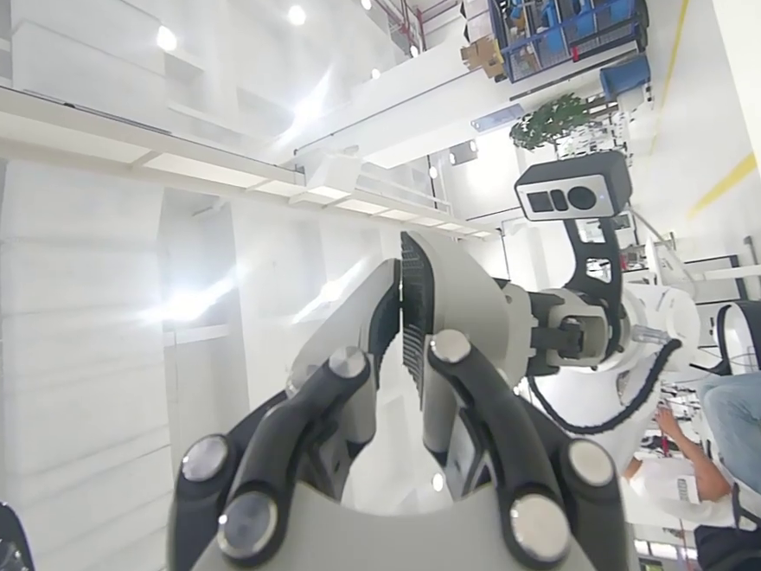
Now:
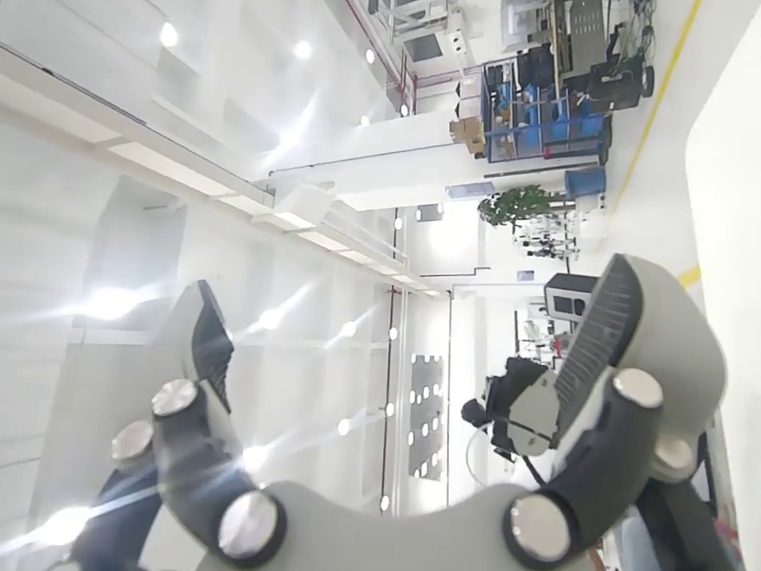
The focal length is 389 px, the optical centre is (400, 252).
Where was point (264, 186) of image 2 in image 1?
[292, 166]
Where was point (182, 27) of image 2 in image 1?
[176, 26]
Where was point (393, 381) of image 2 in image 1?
hidden
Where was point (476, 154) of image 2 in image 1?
[497, 77]
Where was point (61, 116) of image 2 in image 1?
[96, 145]
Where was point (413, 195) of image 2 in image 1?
[441, 139]
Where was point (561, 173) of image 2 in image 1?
[596, 73]
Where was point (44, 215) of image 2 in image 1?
[111, 239]
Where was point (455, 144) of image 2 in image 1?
[472, 73]
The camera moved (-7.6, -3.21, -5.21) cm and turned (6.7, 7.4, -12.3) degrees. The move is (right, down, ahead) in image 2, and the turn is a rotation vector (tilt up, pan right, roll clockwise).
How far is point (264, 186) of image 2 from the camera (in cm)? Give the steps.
Same point in image 1: (292, 166)
Lens distortion: small
Corrected for the turn = (292, 166) rotated by (-6.7, -7.4, 12.3) degrees = (256, 183)
Disparity in x = 256 − 264 = -8 px, too small to triangulate
Estimated depth ≈ 626.4 cm
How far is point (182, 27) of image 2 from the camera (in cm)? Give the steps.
Same point in image 1: (176, 26)
Lens distortion: small
Corrected for the turn = (176, 26) rotated by (-6.7, -7.4, 12.3) degrees = (173, 22)
Disparity in x = 173 − 182 = -9 px, too small to triangulate
Estimated depth ≈ 451.8 cm
